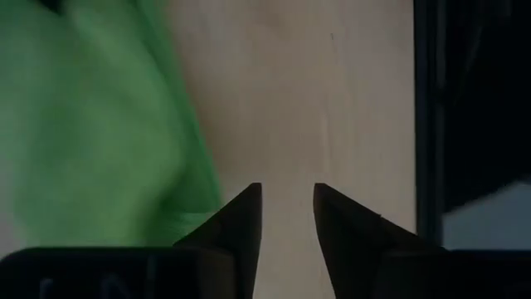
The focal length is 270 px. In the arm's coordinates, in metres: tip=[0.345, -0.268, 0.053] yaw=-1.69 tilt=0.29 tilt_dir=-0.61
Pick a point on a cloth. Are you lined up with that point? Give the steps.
Cloth: at (109, 185)
Going straight down, the gripper lands at: (271, 174)
Gap right in the image ~ -0.088 m
Gap up in the image ~ 0.000 m
Image right, in the arm's axes = (cos(yaw), sin(yaw)) = (cos(-1.69), sin(-1.69)) = (-0.119, -0.993)
Image up, in the arm's axes = (-sin(yaw), cos(yaw)) = (0.993, -0.119)
Move = gap right * image right + gap up * image up = -0.088 * (-0.119, -0.993) + 0.000 * (0.993, -0.119) = (0.010, 0.087) m
Goal = tip + move = (0.345, -0.268) + (0.010, 0.087) = (0.355, -0.181) m
Length of the move = sqrt(0.010**2 + 0.087**2) = 0.088 m
Lined up (within 0.02 m)? 0.088 >= 0.02, so no
